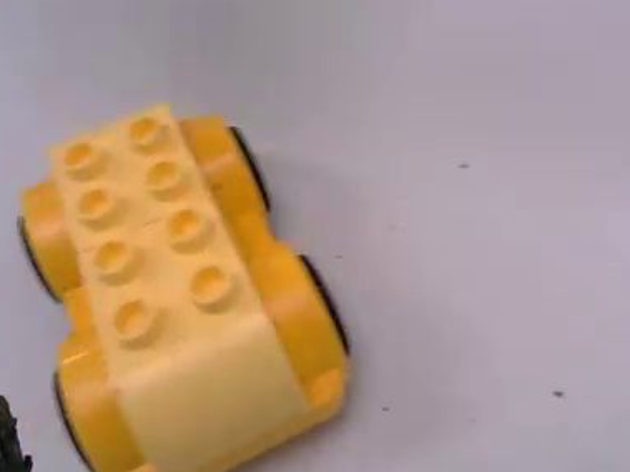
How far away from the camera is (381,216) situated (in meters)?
0.188

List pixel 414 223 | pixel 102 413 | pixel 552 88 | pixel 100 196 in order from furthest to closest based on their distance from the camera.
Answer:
pixel 552 88 → pixel 414 223 → pixel 100 196 → pixel 102 413

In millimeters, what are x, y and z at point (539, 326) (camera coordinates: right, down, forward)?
(56, 23, 164)

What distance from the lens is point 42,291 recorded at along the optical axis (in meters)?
0.189

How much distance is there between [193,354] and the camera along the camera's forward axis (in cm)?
13.0

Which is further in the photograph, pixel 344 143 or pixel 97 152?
pixel 344 143

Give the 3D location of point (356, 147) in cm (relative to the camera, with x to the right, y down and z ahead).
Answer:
(1.3, -2.8, 20.4)

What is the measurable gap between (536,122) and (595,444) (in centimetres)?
9.9

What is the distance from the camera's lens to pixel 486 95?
0.210m

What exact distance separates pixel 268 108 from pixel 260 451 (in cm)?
11.7

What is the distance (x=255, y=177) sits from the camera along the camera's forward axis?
0.173 metres

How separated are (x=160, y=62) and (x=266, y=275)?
0.129 meters

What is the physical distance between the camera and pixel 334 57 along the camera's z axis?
0.751ft

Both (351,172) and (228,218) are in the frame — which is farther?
(351,172)

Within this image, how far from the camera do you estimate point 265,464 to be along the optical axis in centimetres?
15.4

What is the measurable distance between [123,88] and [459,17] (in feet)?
0.409

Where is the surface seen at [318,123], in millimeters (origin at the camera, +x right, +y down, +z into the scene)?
(1, -37, 211)

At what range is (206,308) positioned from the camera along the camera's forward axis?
132mm

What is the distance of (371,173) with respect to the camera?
0.197 metres

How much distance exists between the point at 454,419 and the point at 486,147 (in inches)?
3.34

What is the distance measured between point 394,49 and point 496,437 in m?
0.137

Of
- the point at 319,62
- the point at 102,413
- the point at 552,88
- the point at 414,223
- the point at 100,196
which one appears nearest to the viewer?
the point at 102,413

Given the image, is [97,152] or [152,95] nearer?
[97,152]
